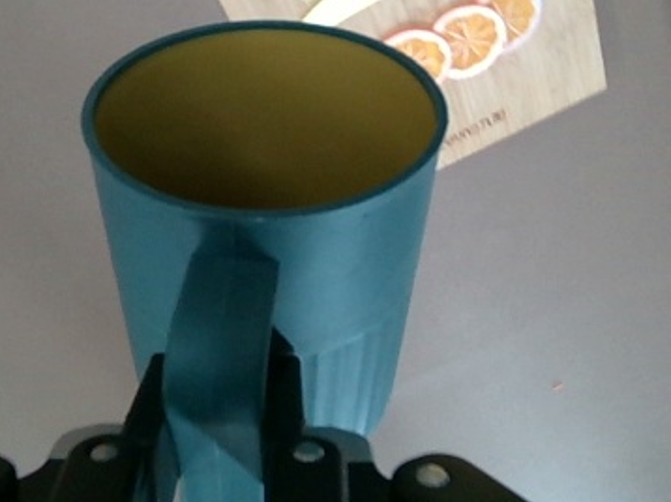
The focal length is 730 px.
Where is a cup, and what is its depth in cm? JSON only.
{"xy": [265, 150], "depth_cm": 19.9}
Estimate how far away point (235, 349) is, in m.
0.124
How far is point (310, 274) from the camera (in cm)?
14.5
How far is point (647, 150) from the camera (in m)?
0.647
